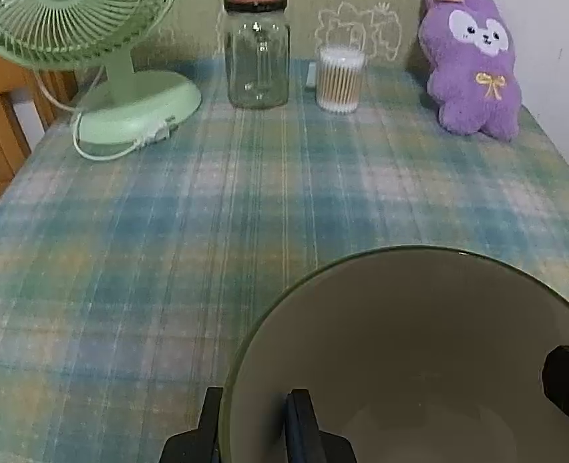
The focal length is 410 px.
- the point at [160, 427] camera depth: 22.6cm
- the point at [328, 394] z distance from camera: 13.1cm
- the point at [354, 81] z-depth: 46.6cm
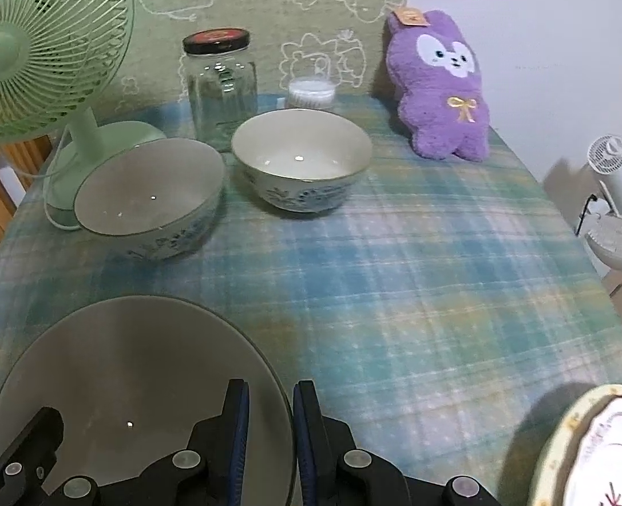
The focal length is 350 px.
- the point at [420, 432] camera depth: 20.8cm
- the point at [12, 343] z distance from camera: 21.7cm
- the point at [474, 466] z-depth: 19.2cm
